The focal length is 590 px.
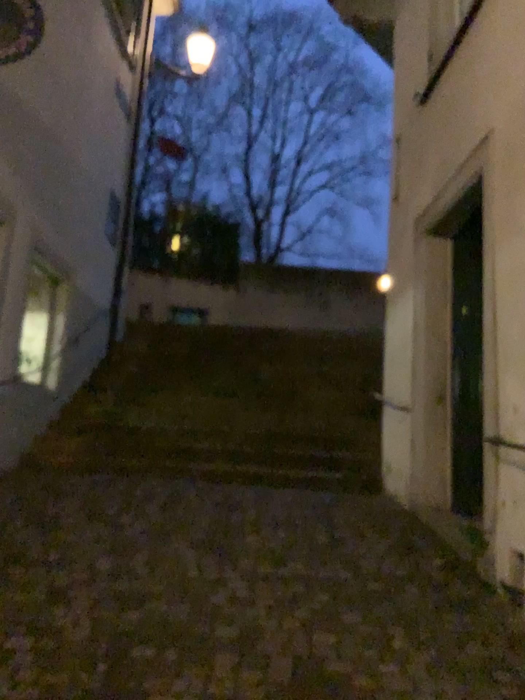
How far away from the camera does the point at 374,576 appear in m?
3.10

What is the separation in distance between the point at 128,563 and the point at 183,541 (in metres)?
0.46

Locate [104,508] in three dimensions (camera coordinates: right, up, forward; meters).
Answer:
(-1.09, -1.15, 4.10)

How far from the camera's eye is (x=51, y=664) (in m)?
2.06

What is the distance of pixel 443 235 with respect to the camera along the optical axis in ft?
14.6

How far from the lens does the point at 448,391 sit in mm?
4324

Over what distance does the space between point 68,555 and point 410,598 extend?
1.78 m

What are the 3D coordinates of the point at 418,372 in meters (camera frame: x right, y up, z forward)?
(1.23, -0.23, 4.64)

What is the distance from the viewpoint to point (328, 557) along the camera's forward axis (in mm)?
3346

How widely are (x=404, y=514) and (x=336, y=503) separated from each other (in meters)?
0.52

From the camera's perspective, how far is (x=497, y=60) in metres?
3.39

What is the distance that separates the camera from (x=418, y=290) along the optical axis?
469 cm

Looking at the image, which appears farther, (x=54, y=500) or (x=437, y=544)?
(x=54, y=500)

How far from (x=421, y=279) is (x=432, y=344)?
0.54m

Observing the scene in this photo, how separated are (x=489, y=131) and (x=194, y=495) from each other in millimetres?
3255

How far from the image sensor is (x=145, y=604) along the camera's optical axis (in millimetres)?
2605

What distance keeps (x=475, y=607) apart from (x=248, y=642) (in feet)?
3.91

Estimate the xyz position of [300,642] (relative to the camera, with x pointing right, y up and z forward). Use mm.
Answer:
(154, -1174, 2314)

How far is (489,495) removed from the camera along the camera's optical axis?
311cm
